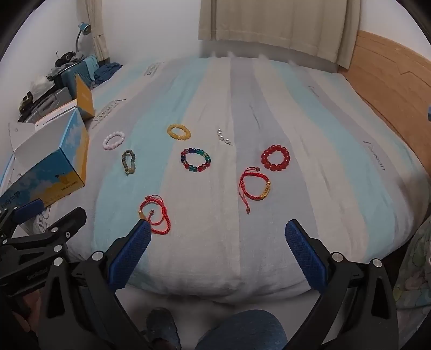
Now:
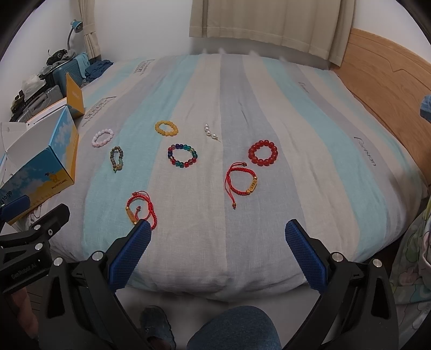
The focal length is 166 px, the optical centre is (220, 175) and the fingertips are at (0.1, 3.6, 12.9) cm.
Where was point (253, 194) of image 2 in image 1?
[266, 199]
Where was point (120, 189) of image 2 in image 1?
[132, 192]
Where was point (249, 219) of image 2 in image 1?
[261, 223]
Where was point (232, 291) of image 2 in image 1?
[243, 295]
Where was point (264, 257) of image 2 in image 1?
[276, 261]
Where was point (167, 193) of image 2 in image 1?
[180, 197]
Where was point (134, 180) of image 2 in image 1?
[147, 183]
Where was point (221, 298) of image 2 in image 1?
[231, 301]
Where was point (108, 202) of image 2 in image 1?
[119, 205]
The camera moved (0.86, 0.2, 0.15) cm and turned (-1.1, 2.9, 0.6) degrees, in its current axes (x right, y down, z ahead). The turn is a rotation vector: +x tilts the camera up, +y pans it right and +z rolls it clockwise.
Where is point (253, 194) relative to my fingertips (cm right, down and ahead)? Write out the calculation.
Same point in image 1: (266, 199)
Lens distortion: small
With the camera's turn undone = (266, 199) rotated by (1.1, -2.9, -0.6) degrees = (257, 195)
Disparity in x = 257 − 253 = 4 px, too small to triangulate
Estimated depth ≈ 29.1 cm
Right of the camera ≈ 6.0 cm
Down from the camera ≈ 3.5 cm
From the fingertips = (right, down, depth) − fingertips = (6.0, 3.5, 29.1) − (0.1, 3.6, 12.9) = (5.9, -0.1, 16.2) cm
Between the fingers? no
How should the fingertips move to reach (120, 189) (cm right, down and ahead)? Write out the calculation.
Same point in image 1: (132, 192)
Lens distortion: too large to triangulate
Estimated depth ≈ 27.6 cm
Right of the camera ≈ -19.1 cm
Down from the camera ≈ 2.8 cm
From the fingertips = (right, down, depth) − fingertips = (-19.1, 2.8, 27.6) − (0.1, 3.6, 12.9) = (-19.2, -0.8, 14.7) cm
Between the fingers? no
